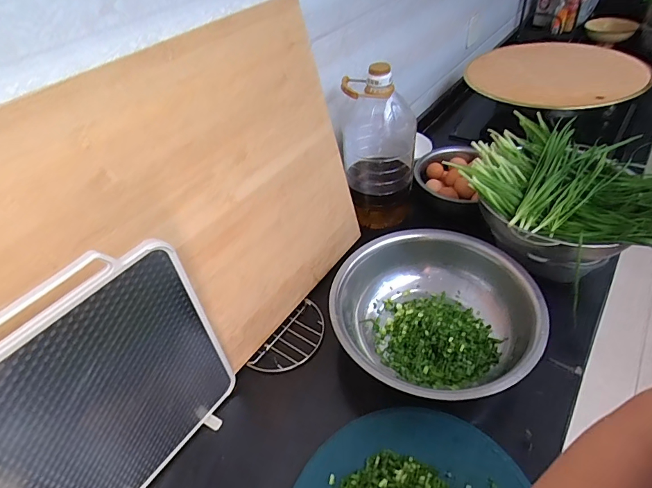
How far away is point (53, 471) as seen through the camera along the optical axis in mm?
452

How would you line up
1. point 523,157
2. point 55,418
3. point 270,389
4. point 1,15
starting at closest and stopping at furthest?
point 1,15
point 55,418
point 270,389
point 523,157

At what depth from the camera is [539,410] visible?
62.7 cm

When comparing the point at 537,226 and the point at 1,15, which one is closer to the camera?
the point at 1,15

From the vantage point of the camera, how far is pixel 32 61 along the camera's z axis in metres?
0.417

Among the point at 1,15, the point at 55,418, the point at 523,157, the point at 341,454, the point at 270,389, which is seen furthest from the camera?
the point at 523,157

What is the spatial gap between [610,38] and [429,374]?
1609 millimetres

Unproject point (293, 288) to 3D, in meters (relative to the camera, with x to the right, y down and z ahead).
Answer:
(-0.063, 0.086, 0.787)

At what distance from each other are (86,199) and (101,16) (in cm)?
20.6

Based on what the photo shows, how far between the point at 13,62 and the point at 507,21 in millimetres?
1665

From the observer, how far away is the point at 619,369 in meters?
1.498

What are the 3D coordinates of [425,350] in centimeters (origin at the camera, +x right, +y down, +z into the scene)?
(17.2, 18.4, 69.5)

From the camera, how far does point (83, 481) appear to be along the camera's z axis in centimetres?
49.7

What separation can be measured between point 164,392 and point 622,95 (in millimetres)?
1146

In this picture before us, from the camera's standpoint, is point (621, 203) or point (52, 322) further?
point (621, 203)

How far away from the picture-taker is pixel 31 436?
414 millimetres

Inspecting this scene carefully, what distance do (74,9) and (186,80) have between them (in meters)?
0.140

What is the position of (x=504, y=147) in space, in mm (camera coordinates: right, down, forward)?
(368, -199, 829)

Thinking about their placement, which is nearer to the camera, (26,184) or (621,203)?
(26,184)

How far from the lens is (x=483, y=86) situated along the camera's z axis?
1.062 m

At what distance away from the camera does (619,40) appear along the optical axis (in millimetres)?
1518

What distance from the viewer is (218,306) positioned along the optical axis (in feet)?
2.121

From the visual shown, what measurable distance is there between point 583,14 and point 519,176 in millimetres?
1433
